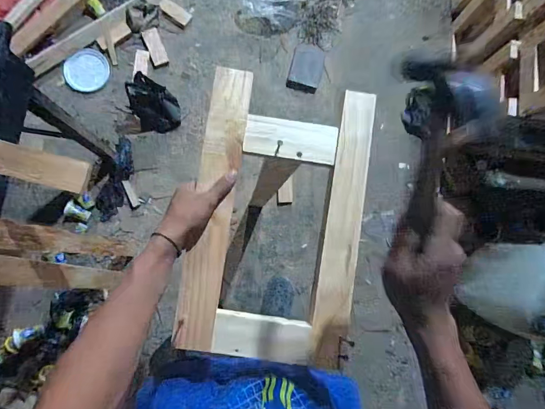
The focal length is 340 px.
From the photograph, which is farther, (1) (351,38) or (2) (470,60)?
(1) (351,38)

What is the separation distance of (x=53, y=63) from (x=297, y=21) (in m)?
1.078

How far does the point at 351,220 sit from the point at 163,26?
1.362 meters

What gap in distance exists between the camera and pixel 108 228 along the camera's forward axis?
1.396 meters

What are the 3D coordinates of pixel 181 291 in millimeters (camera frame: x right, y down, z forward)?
(-134, 129, 489)

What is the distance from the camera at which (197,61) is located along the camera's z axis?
1.506 m

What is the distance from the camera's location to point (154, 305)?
1.370 ft

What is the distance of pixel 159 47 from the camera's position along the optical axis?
145.3cm

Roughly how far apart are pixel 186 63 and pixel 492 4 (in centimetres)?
127.7

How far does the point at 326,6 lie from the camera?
1613 millimetres

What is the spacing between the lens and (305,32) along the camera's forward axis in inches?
61.18

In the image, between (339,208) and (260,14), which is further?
(260,14)

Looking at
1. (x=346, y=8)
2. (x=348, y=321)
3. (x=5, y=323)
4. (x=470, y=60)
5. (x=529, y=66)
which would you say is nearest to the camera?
(x=348, y=321)

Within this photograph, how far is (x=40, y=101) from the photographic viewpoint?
2.670 ft

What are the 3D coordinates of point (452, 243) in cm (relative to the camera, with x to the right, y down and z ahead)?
(17.6, 3.8, 33.6)

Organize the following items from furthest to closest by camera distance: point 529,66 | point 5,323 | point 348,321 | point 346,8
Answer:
point 346,8, point 529,66, point 5,323, point 348,321

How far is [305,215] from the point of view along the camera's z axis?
74.0 cm

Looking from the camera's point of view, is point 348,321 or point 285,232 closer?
point 348,321

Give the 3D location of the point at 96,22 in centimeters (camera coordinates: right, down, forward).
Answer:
(-75.7, -77.9, 142.1)

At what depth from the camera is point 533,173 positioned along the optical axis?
58.33 inches

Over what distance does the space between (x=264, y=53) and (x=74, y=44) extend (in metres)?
0.815

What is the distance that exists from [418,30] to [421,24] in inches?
1.33

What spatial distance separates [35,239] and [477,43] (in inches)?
68.56
